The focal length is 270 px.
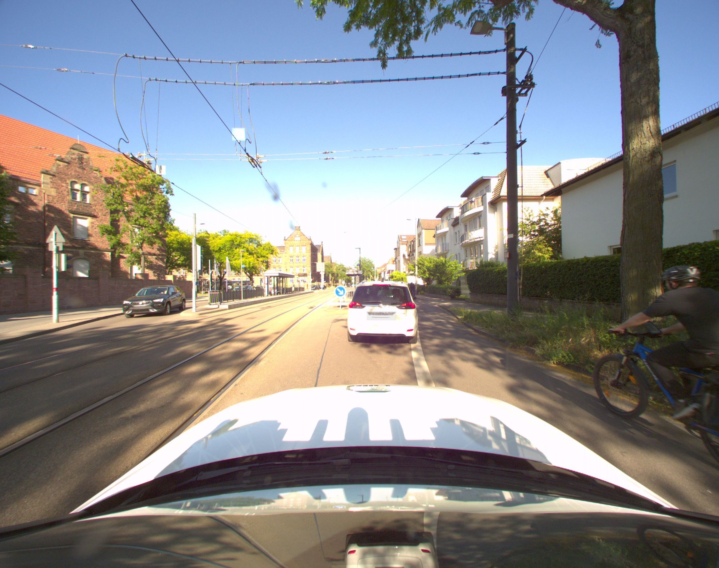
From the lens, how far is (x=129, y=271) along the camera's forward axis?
115 ft

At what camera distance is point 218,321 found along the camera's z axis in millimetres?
12096

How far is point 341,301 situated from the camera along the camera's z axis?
18.1 meters

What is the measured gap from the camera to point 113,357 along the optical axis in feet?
20.0

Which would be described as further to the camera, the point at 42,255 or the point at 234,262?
the point at 234,262

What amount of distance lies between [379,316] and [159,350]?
5502 mm

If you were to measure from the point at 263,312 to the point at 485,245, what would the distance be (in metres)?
20.5

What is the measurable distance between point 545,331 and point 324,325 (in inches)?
269

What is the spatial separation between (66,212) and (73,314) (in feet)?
81.6

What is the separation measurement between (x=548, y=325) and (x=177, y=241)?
209 ft

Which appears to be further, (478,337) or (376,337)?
(478,337)

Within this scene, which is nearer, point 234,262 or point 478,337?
point 478,337

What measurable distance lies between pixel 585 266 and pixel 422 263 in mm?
24707

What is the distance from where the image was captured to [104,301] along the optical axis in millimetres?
20400

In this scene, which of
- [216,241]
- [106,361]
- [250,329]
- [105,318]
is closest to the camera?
[106,361]

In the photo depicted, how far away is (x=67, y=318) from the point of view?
1278cm

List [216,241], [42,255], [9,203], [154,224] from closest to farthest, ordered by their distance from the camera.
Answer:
[9,203] → [42,255] → [154,224] → [216,241]

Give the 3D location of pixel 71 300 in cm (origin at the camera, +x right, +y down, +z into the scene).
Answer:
(-1945, 120, 1785)

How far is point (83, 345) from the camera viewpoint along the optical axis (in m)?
7.49

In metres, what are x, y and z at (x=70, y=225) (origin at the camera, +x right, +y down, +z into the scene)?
(-32.67, -6.27, 29.87)

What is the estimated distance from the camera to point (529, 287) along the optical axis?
12.5 m

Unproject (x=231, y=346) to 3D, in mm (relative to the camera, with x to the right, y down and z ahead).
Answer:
(-3379, 1609, 6822)

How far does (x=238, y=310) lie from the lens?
16956 mm
